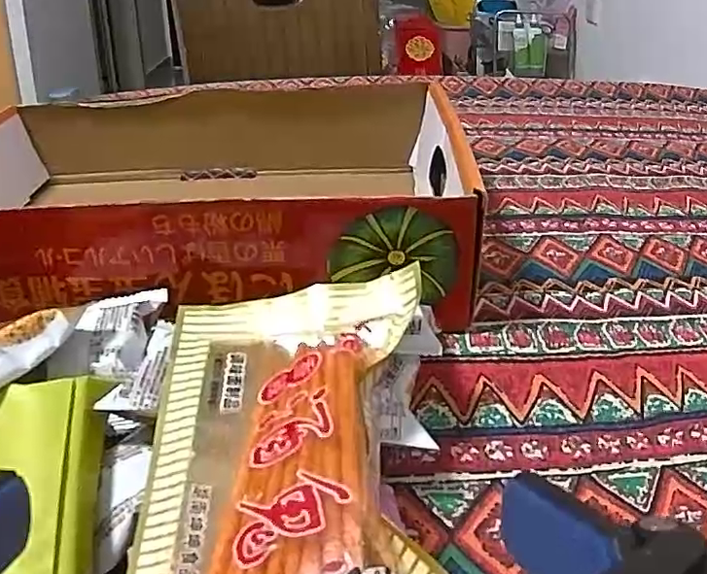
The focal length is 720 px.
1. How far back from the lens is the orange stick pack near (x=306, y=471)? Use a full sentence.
Along the camera's viewing axis, the orange stick pack near (x=306, y=471) is 19.4 centimeters out.
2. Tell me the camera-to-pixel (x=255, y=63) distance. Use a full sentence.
From the lens, pixel (x=255, y=63) is about 129.2 centimeters away.
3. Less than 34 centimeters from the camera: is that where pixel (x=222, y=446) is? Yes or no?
Yes
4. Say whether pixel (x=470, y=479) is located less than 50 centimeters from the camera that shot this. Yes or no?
Yes
